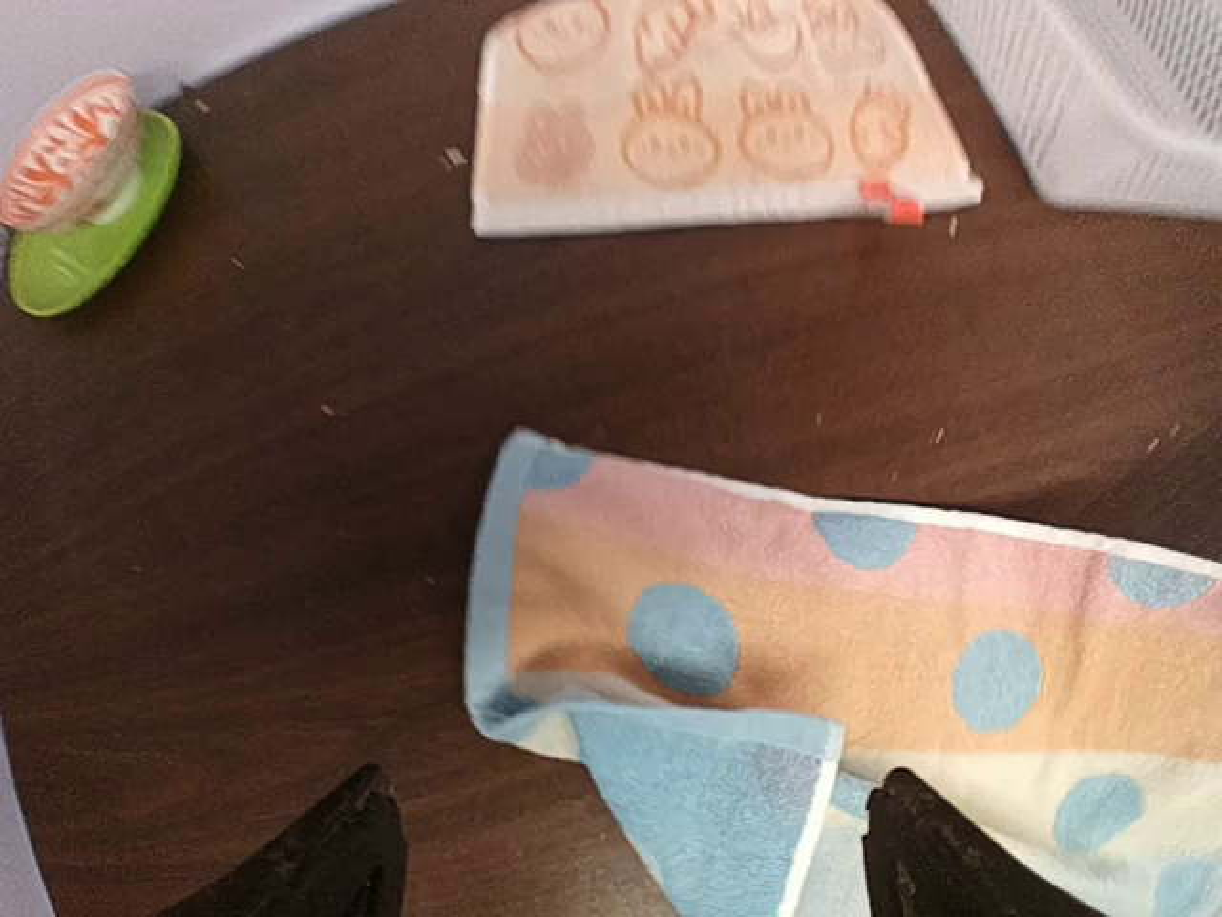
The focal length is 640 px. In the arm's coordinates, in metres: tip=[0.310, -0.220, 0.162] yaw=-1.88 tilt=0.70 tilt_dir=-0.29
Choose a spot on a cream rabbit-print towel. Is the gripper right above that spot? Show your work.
Cream rabbit-print towel: pixel (716, 115)
Spot straight below the gripper: (638, 729)
Error right in the image ≈ 0.038 m
Error up in the image ≈ 0.279 m
Image right, in the arm's axes = (cos(yaw), sin(yaw)) = (cos(-1.88), sin(-1.88)) = (-0.304, -0.953)
Image up, in the arm's axes = (-sin(yaw), cos(yaw)) = (0.953, -0.304)
Move = error right × image right + error up × image up = 0.038 × (-0.304, -0.953) + 0.279 × (0.953, -0.304) = (0.254, -0.121) m
Goal = tip + move = (0.310, -0.220) + (0.254, -0.121) = (0.564, -0.341) m
Length of the move = √(0.254² + (-0.121)²) = 0.281 m
Lined up (within 0.02 m)? 0.281 ≥ 0.02, so no
